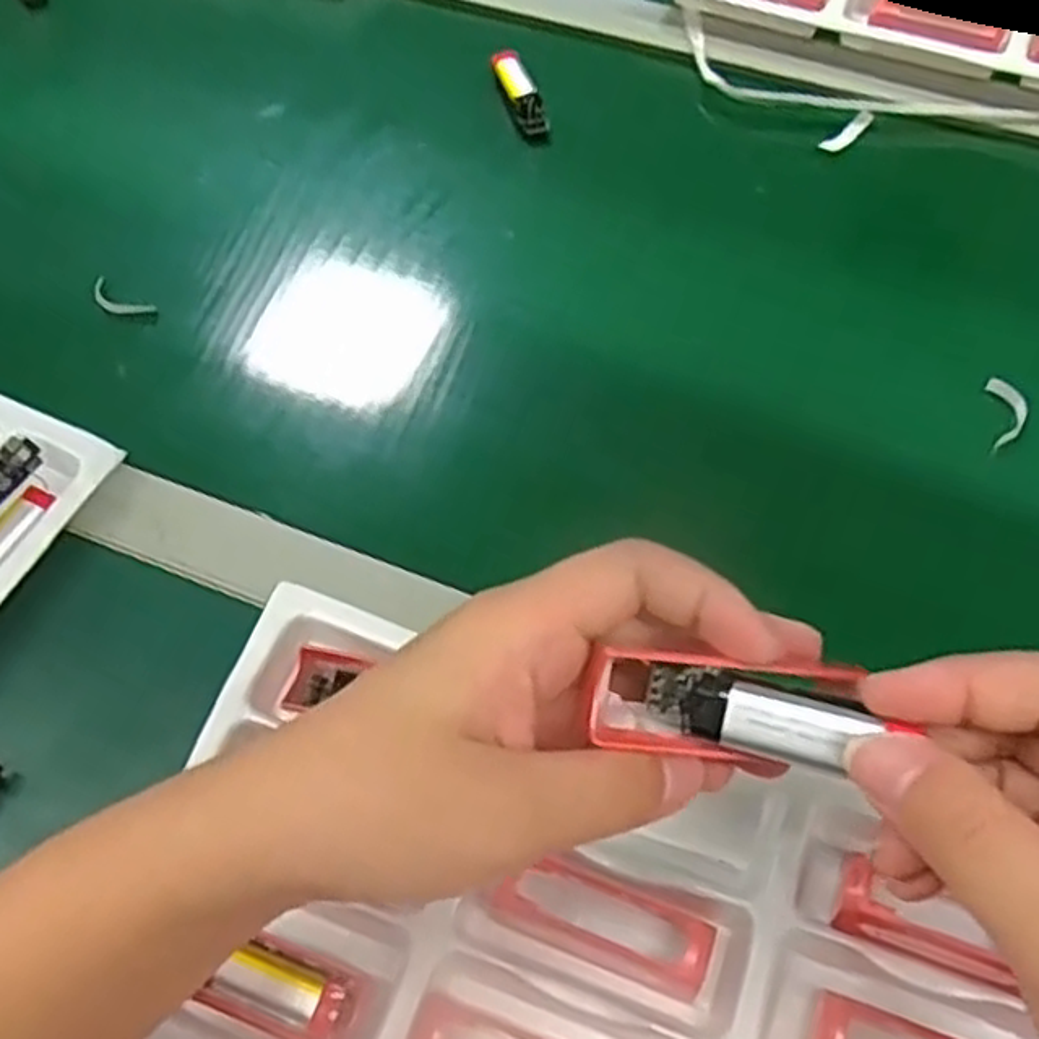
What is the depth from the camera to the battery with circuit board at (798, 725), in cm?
26.0
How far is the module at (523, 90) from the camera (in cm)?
62.7
